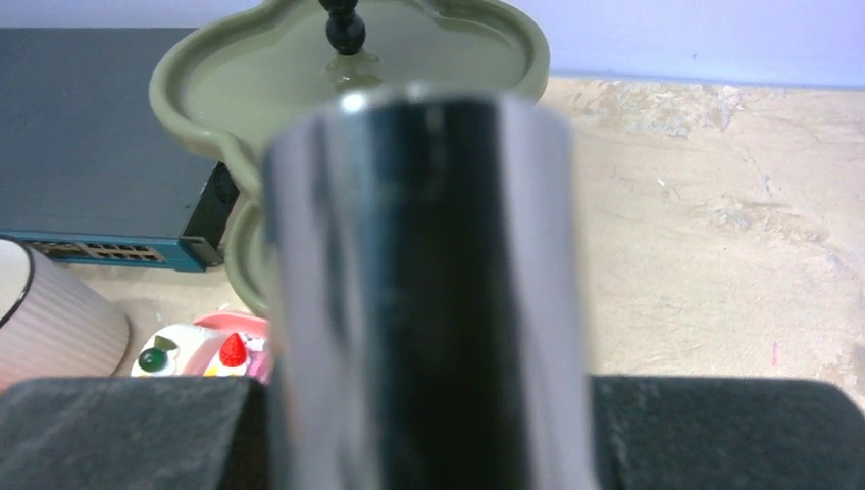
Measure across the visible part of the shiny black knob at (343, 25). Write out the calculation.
Actual span ≈ 2.2 cm
Endpoints: (325, 29), (362, 22)
Apparent span = √((362 - 325)² + (29 - 22)²) = 38 px
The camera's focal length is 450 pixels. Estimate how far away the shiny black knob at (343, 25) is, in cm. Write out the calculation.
Depth = focal length × actual span / apparent span = 450 × 2.2 / 38 = 26.1 cm
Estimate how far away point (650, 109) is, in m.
0.441
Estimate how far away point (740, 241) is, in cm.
35.0
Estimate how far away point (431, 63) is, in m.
0.284
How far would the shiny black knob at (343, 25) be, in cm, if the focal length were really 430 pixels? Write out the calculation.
Depth = focal length × actual span / apparent span = 430 × 2.2 / 38 = 24.9 cm
